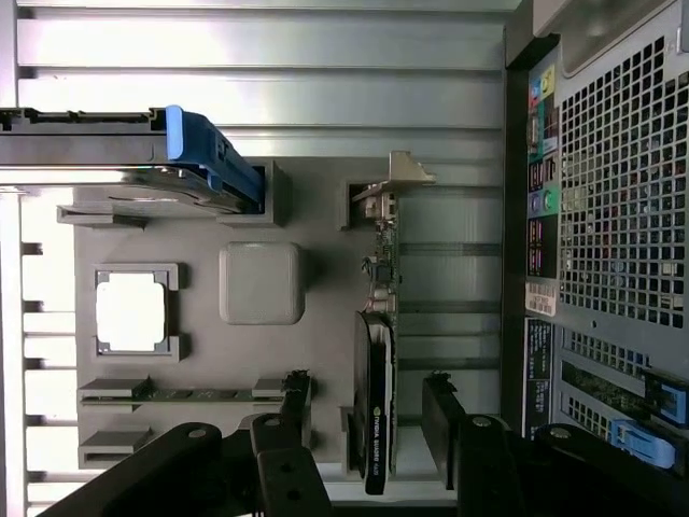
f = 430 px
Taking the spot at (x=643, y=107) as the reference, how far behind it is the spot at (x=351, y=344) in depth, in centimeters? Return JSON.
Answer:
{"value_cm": 11.7}
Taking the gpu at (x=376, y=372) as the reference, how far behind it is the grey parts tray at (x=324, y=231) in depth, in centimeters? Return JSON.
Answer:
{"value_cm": 7.4}
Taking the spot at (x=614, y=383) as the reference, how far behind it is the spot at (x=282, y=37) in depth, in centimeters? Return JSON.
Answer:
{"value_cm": 8.3}
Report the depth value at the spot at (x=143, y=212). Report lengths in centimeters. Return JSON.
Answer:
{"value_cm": 24.4}
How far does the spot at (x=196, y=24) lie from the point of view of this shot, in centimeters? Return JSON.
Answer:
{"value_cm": 28.7}
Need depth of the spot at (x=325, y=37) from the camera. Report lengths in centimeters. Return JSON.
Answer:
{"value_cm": 28.7}
